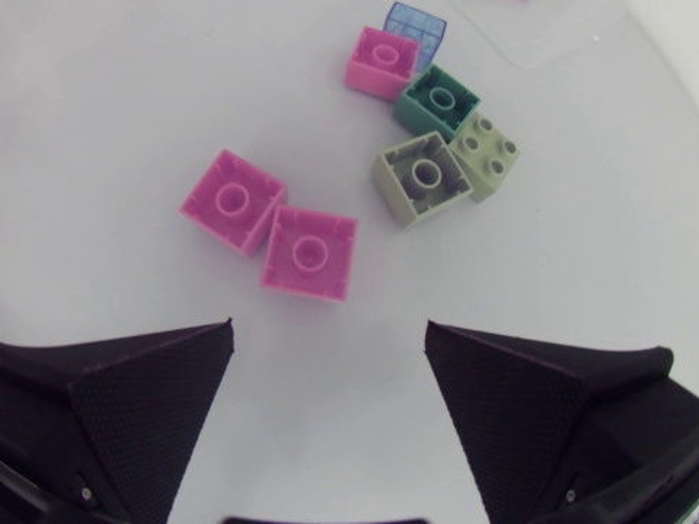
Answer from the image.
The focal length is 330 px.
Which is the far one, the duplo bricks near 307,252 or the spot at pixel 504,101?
The spot at pixel 504,101
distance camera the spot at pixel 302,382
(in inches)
5.3 inches
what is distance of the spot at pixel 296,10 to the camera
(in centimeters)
16.3 centimeters
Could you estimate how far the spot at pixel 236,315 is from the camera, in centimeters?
13.4 centimeters
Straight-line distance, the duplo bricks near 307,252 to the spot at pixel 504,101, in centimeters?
15.6 centimeters
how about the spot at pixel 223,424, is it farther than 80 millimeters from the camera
Yes
